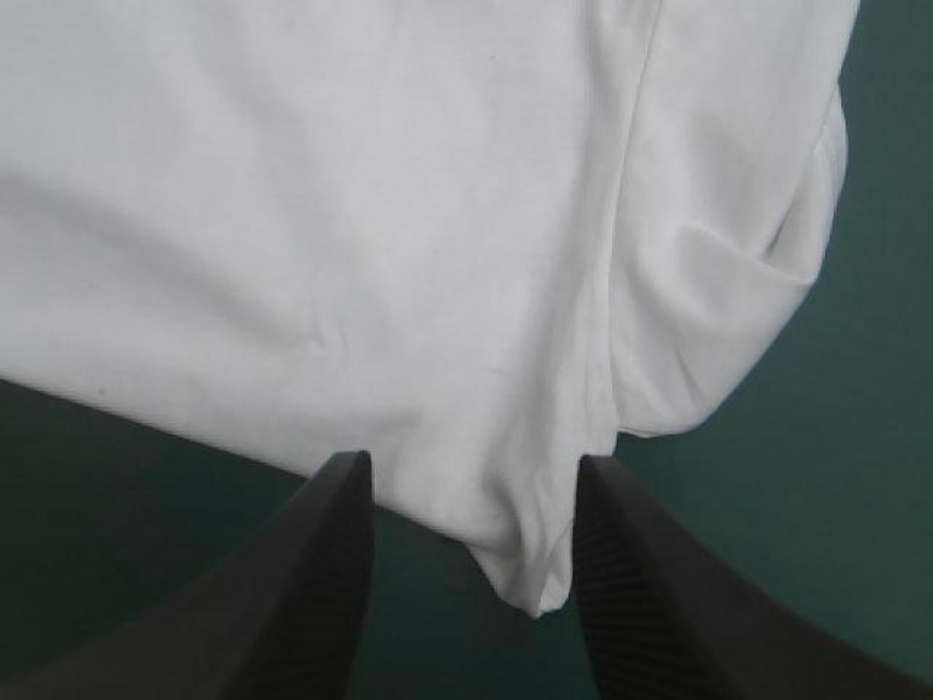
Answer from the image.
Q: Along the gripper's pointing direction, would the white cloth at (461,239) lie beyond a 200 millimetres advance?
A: no
